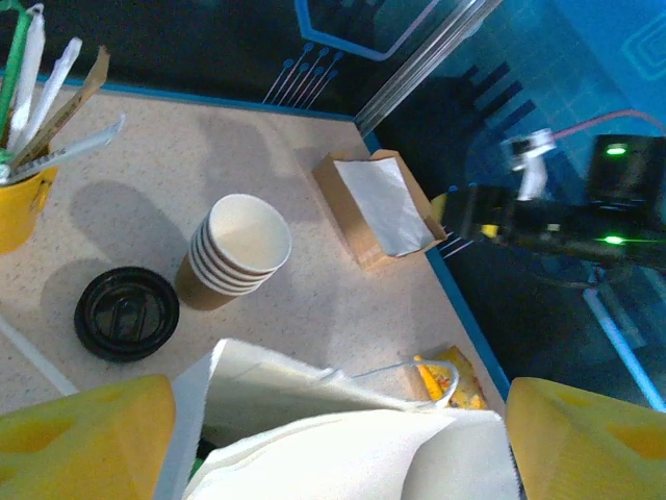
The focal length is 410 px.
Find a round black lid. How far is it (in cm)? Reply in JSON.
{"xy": [128, 309], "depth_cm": 40.3}
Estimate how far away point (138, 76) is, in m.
0.580
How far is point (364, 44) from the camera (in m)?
0.730
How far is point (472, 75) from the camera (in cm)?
77.1
